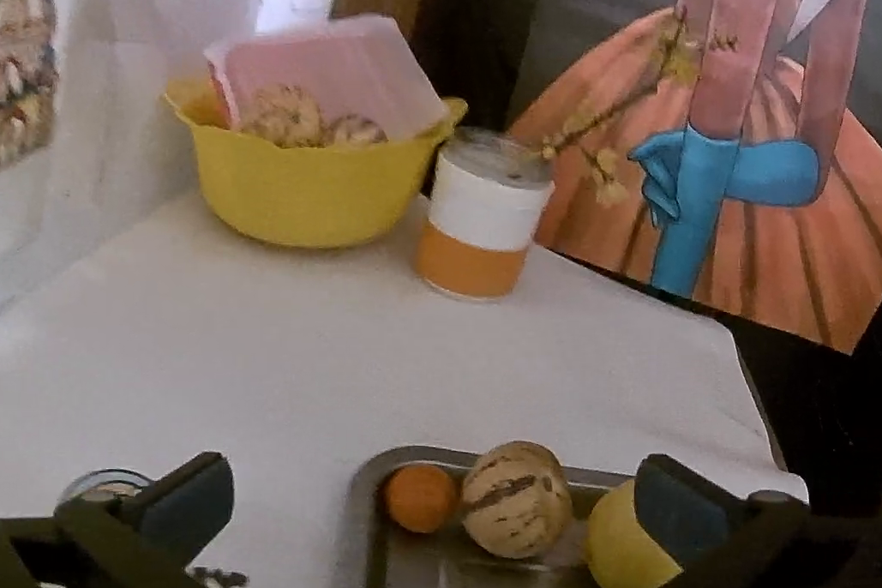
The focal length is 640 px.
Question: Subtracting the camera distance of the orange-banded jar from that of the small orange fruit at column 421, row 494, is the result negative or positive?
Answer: Negative

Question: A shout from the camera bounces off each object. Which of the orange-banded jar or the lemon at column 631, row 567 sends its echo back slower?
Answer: The orange-banded jar

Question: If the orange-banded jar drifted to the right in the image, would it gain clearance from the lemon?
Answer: No

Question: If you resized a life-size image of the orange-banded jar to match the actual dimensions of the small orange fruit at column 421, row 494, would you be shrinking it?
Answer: Yes

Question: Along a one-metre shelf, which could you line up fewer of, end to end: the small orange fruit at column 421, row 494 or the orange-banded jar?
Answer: The orange-banded jar

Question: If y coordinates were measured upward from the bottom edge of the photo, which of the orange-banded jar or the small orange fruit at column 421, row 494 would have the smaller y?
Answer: The small orange fruit

